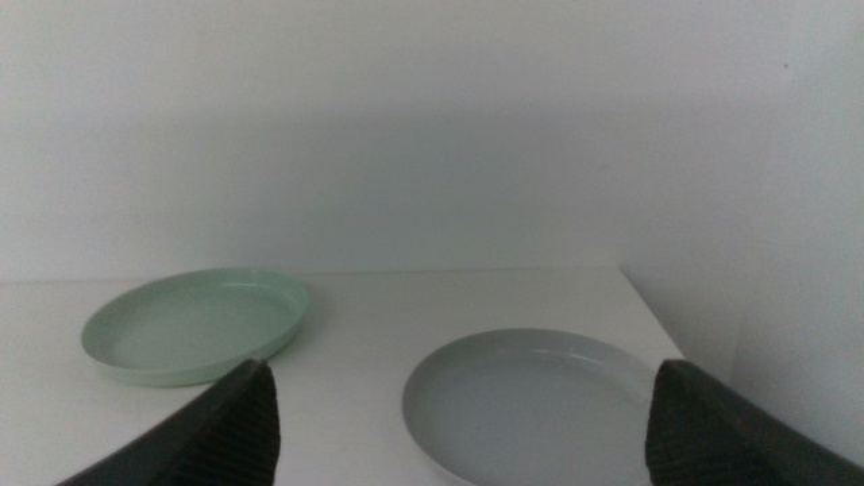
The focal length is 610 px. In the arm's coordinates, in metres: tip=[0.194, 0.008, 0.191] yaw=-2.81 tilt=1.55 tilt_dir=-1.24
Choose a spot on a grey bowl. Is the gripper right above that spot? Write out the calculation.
Grey bowl: pixel (532, 402)
Spot straight below the gripper: below the picture
Error right in the picture ≈ 0.067 m
Error up in the picture ≈ 0.268 m
Picture right, in the arm's axes = (cos(yaw), sin(yaw)) = (cos(-2.81), sin(-2.81)) = (-0.946, -0.326)
Picture up, in the arm's axes = (-sin(yaw), cos(yaw)) = (0.326, -0.946)
Move = error right × picture right + error up × picture up = 0.067 × (-0.946, -0.326) + 0.268 × (0.326, -0.946) = (0.024, -0.275) m
Target = tip + move = (0.194, 0.008) + (0.024, -0.275) = (0.218, -0.267) m
Distance to move = √(0.024² + (-0.275)²) = 0.276 m
Lined up (within 0.02 m)? 0.276 ≥ 0.02, so no
